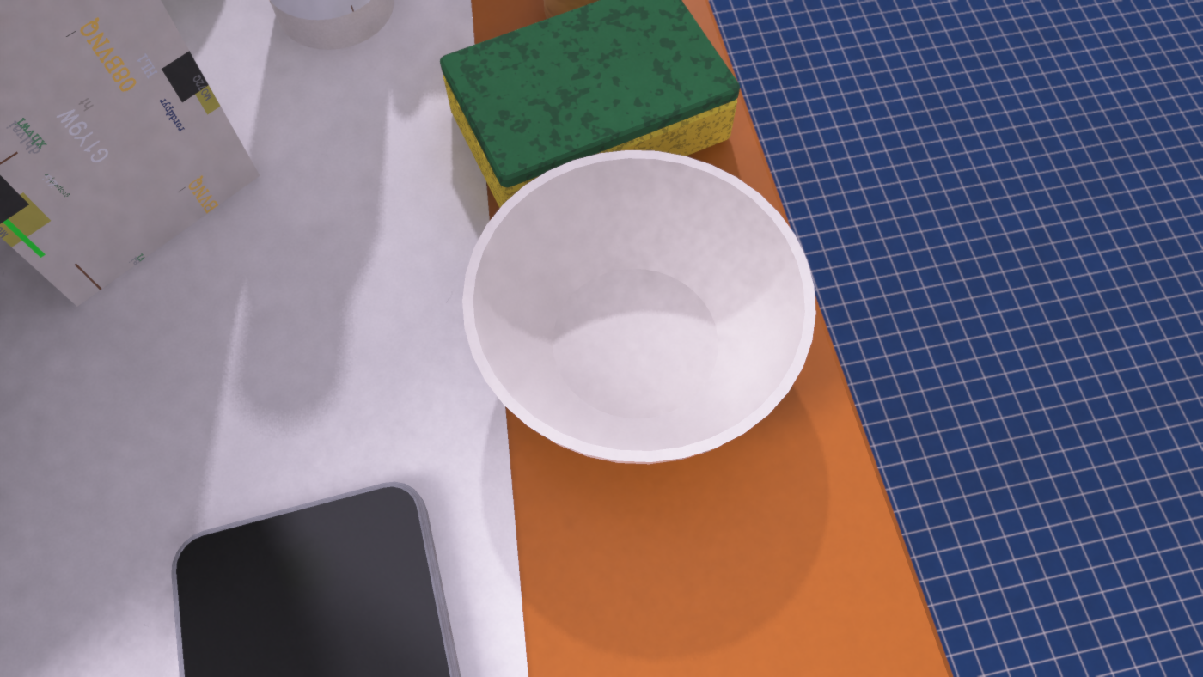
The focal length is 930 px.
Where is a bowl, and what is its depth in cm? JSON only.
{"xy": [638, 306], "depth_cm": 29.5}
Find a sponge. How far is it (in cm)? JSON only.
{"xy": [589, 89], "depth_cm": 30.2}
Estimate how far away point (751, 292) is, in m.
0.285
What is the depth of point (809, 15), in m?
1.347
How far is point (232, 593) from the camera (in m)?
0.252
